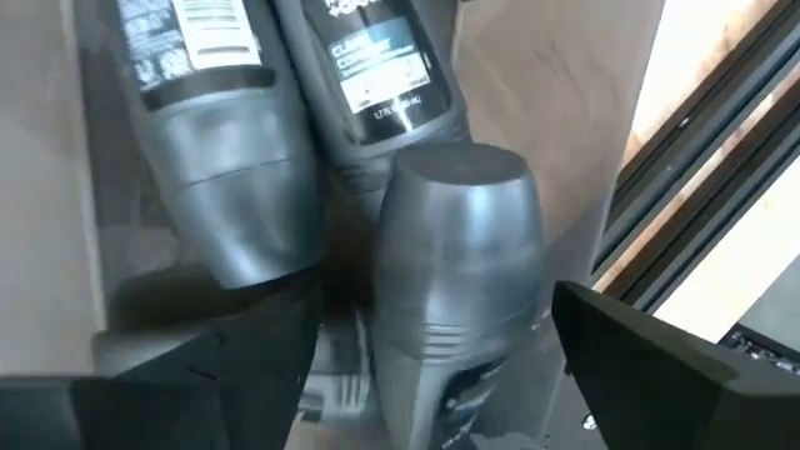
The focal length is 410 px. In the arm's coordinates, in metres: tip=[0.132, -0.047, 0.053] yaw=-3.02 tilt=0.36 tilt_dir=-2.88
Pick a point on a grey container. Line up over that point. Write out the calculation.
Grey container: pixel (456, 250)
Going straight down, the gripper lands at: (438, 295)
Error right in the picture ≈ -0.006 m (measured parallel to the ground, though from here the point appears right of the landing spot)
Error up in the picture ≈ 0.020 m
Picture right, in the arm's axes = (cos(yaw), sin(yaw)) = (cos(-3.02), sin(-3.02)) = (-0.993, -0.121)
Picture up, in the arm's axes = (-sin(yaw), cos(yaw)) = (0.121, -0.993)
Move = error right × picture right + error up × picture up = -0.006 × (-0.993, -0.121) + 0.020 × (0.121, -0.993) = (0.008, -0.019) m
Goal = tip + move = (0.132, -0.047) + (0.008, -0.019) = (0.140, -0.066) m
Length of the move = √(0.008² + (-0.019)²) = 0.021 m
Lined up already (within 0.02 m)? 0.021 ≥ 0.02, so no
